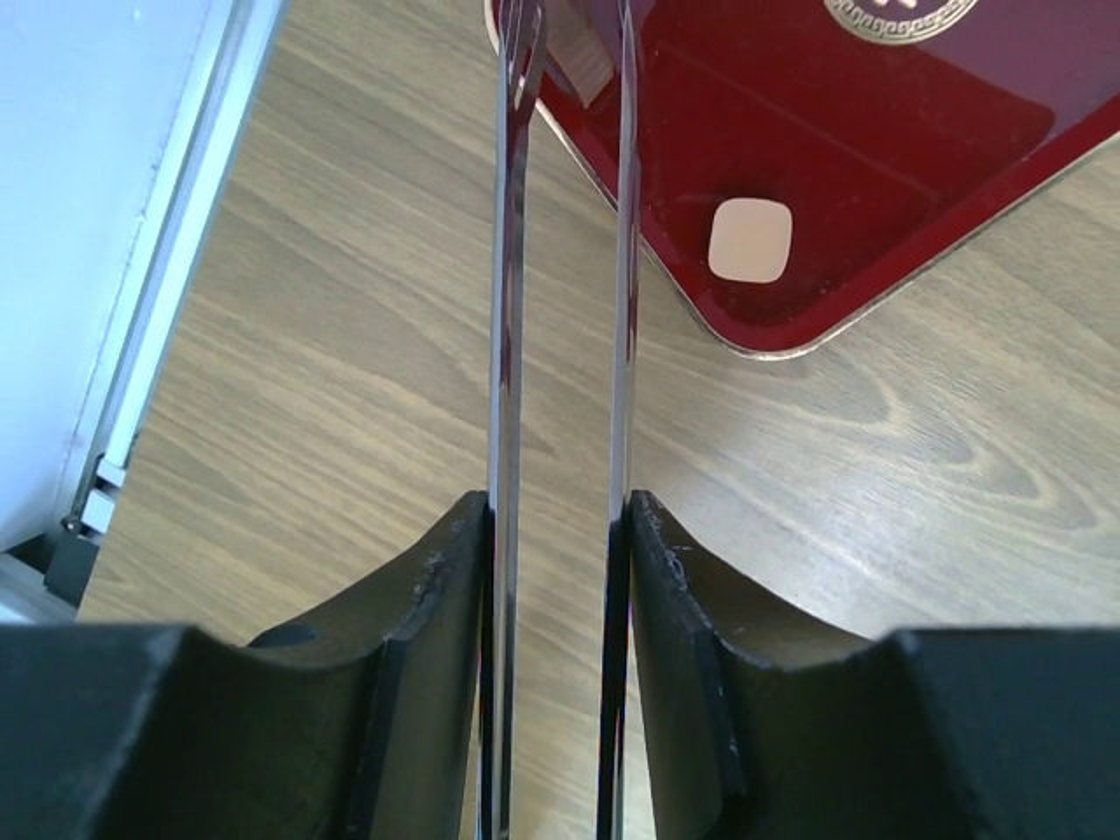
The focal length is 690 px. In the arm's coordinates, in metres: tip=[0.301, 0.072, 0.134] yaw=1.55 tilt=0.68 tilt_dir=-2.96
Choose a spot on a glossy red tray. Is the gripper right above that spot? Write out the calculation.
Glossy red tray: pixel (893, 147)
Spot straight below the gripper: (612, 402)
Error right in the picture ≈ 0.096 m
Error up in the picture ≈ 0.091 m
Picture right, in the arm's axes = (cos(yaw), sin(yaw)) = (cos(1.55), sin(1.55)) = (0.021, 1.000)
Picture up, in the arm's axes = (-sin(yaw), cos(yaw)) = (-1.000, 0.021)
Move = error right × picture right + error up × picture up = 0.096 × (0.021, 1.000) + 0.091 × (-1.000, 0.021) = (-0.089, 0.098) m
New position = tip + move = (0.301, 0.072) + (-0.089, 0.098) = (0.212, 0.170) m
Length of the move = √((-0.089)² + 0.098²) = 0.132 m
Lined up (within 0.02 m)? 0.132 ≥ 0.02, so no
